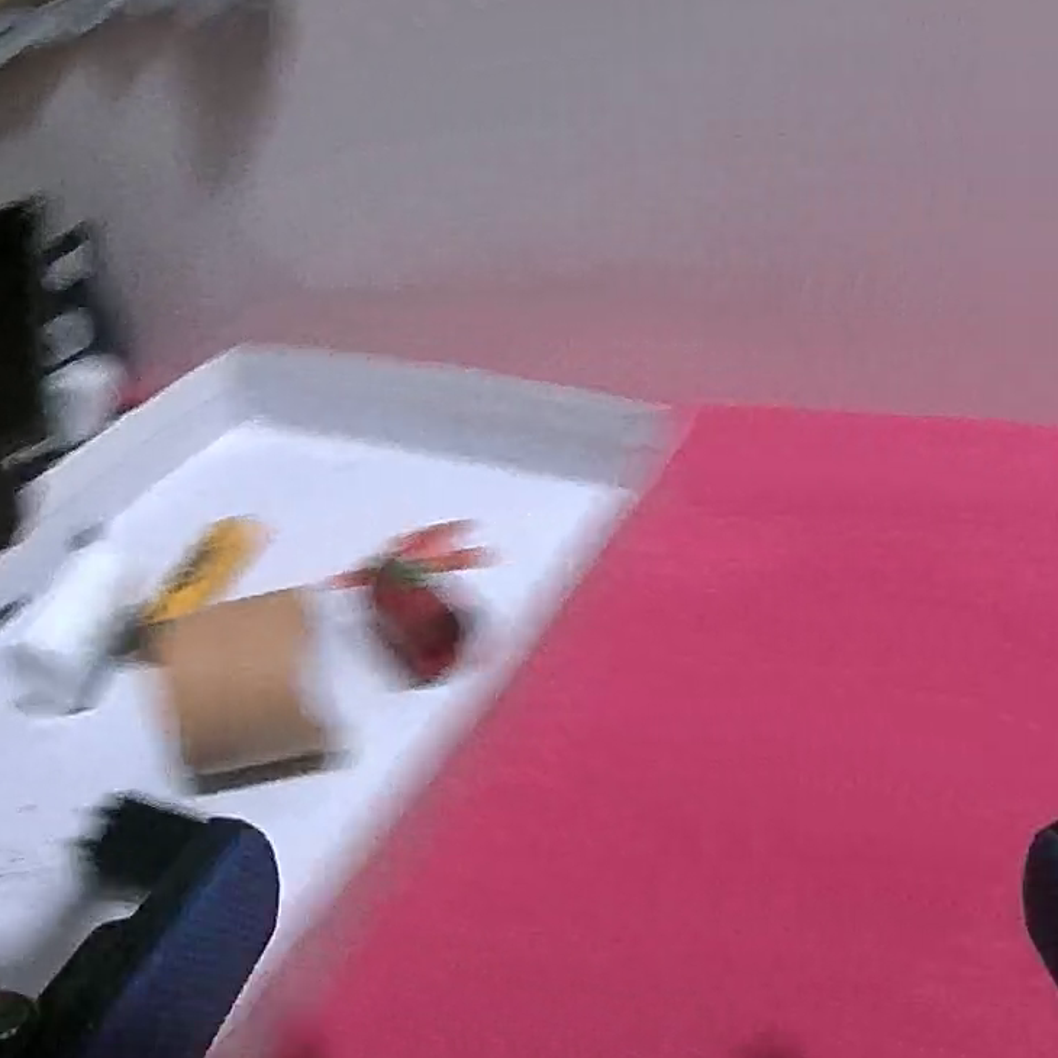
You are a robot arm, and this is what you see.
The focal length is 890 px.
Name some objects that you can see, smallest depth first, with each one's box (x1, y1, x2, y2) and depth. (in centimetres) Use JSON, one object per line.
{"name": "brown cardboard piece", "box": [148, 588, 328, 781], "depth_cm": 22.8}
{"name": "white plastic object", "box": [4, 538, 139, 715], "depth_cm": 25.9}
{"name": "dark red object", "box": [367, 557, 467, 684], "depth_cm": 27.6}
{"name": "white plastic object", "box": [43, 352, 128, 449], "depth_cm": 40.4}

